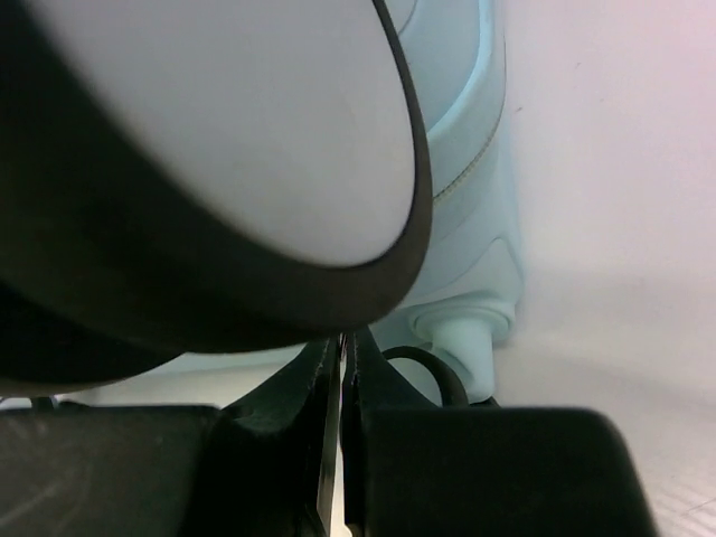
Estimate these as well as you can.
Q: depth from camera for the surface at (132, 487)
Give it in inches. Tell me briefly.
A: The camera is separated from the surface at (132, 487) by 1.2 in.
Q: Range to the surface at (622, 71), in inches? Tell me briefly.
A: The surface at (622, 71) has a depth from the camera of 10.0 in.
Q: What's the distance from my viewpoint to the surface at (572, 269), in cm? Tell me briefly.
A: Along the camera's viewing axis, the surface at (572, 269) is 21.1 cm out.
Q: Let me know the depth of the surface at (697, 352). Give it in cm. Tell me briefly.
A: In camera coordinates, the surface at (697, 352) has a depth of 16.9 cm.
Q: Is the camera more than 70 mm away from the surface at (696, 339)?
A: Yes.
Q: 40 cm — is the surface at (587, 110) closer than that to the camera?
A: Yes.
